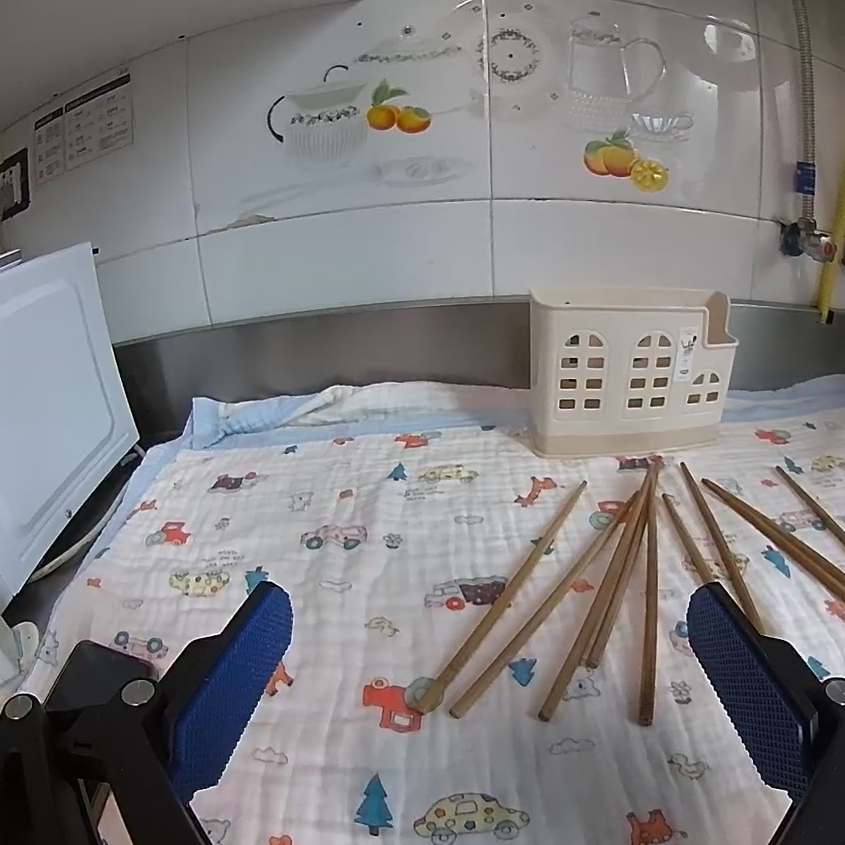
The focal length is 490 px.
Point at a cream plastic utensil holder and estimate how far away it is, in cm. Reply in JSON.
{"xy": [632, 368], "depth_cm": 40.5}
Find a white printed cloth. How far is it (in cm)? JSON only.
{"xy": [347, 810], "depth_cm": 17.8}
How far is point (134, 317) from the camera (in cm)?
47.6
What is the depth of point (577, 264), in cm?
51.3
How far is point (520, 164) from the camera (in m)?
0.45
